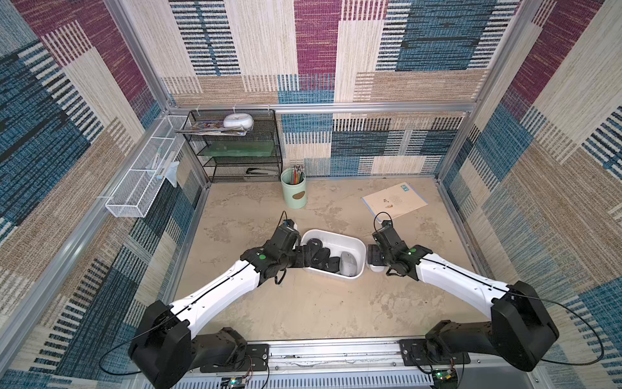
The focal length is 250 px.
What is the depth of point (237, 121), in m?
0.889
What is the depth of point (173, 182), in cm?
79.2
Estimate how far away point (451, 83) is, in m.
0.912
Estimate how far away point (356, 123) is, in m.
1.041
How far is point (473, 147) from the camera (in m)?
1.010
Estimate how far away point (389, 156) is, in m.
1.189
